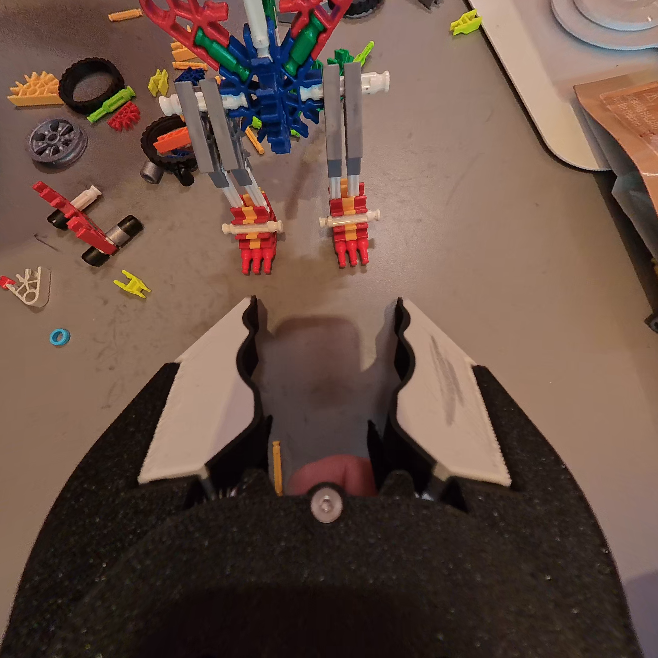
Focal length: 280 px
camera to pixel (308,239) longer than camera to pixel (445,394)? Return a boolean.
True
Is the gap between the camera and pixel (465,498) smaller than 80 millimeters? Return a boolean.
True
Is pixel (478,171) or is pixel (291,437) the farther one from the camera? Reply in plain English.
That's pixel (478,171).
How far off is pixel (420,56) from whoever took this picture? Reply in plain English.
About 191 millimeters from the camera.
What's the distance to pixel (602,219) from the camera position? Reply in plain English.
About 156 millimeters.
